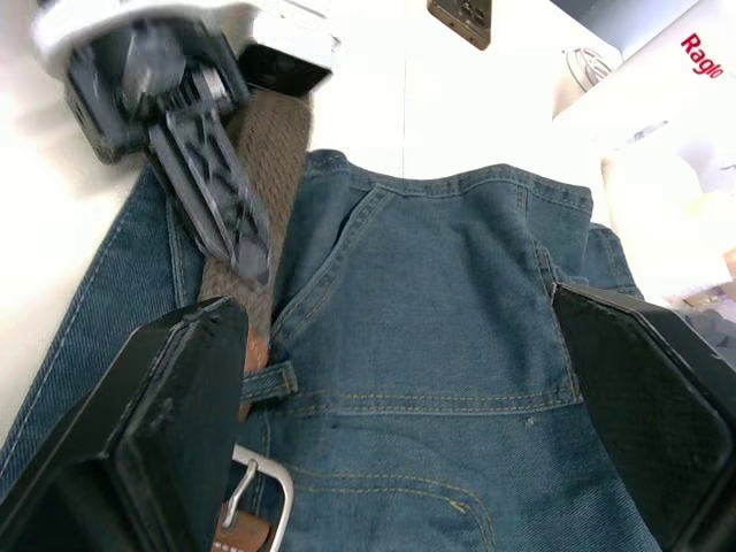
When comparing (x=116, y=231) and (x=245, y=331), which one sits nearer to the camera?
(x=245, y=331)

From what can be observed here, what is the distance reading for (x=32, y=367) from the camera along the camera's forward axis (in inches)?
7.08

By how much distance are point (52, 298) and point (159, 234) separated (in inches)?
2.03

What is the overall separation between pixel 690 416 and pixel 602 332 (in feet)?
0.075

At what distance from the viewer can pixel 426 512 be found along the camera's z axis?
8.68 inches

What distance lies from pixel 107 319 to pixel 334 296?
109 millimetres

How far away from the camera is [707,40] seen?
1.362 ft

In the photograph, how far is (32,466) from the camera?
5.4cm

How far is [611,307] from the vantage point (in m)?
0.079

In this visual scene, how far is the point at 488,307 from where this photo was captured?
308 millimetres

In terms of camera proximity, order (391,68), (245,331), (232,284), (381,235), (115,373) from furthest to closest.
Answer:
(391,68), (381,235), (232,284), (245,331), (115,373)

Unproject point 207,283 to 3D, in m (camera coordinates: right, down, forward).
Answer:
(-0.069, 0.005, 0.194)

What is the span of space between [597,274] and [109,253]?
40.4 cm

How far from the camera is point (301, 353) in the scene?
0.222m

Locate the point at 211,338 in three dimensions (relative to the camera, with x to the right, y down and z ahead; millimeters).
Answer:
(-27, 11, 78)

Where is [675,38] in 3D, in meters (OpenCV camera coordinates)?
(0.299, -0.228, 0.434)

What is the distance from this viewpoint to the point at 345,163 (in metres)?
0.303

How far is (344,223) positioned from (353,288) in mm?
44

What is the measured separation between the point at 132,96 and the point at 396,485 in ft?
0.680

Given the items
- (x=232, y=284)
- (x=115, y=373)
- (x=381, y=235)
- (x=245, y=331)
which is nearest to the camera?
(x=115, y=373)

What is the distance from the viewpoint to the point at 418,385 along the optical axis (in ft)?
0.841

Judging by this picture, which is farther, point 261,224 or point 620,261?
point 620,261

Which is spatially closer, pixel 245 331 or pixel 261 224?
pixel 245 331
